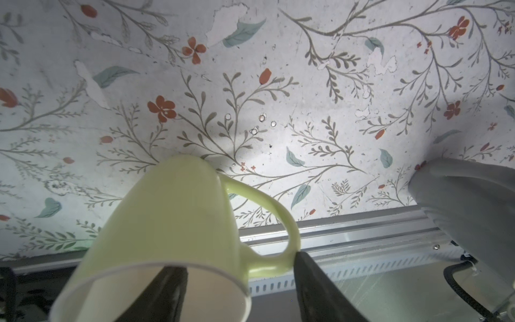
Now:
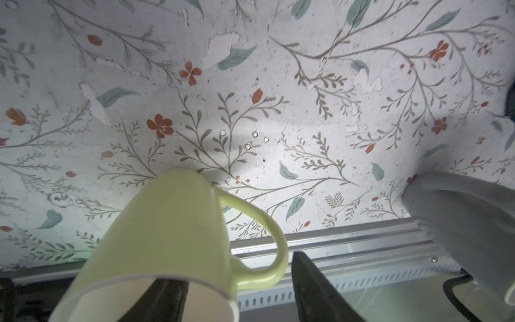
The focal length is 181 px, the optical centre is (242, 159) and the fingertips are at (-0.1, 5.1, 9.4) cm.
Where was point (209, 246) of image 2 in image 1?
[217, 233]
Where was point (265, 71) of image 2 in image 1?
[274, 49]
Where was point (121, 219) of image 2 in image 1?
[124, 206]
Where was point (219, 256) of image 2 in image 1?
[228, 244]
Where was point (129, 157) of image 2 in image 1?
[130, 142]
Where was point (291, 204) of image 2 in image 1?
[296, 192]
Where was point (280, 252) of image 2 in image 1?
[292, 239]
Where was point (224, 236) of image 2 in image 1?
[232, 223]
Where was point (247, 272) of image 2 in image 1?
[258, 259]
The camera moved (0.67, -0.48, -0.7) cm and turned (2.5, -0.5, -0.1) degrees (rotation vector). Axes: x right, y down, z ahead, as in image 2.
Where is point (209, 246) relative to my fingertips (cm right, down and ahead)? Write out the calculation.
Match in image 1: (217, 233)
Lens distortion: small
With the camera's turn undone = (217, 233) rotated by (-2.5, 0.5, 0.1) degrees = (218, 242)
Disparity in x = 218 - 209 = 9 px, too small to triangulate
Depth: about 9.2 cm
Right of the camera: about -1.7 cm
Down from the camera: about 4.1 cm
Offset = (right, down, depth) - fingertips = (-1.7, 4.1, 9.2) - (-0.1, 5.1, 9.4) = (-1.6, -1.0, -0.2) cm
Between the fingers? yes
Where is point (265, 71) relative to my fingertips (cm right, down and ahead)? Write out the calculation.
Match in image 1: (274, 49)
Lens distortion: small, but non-square pixels can throw off triangulation
Depth: about 14.4 cm
Right of the camera: about 1.8 cm
Down from the camera: about -6.6 cm
Offset = (right, down, depth) - fingertips = (1.8, -6.6, 14.4) - (-0.1, 5.1, 9.4) = (1.9, -11.7, 5.0) cm
Between the fingers? no
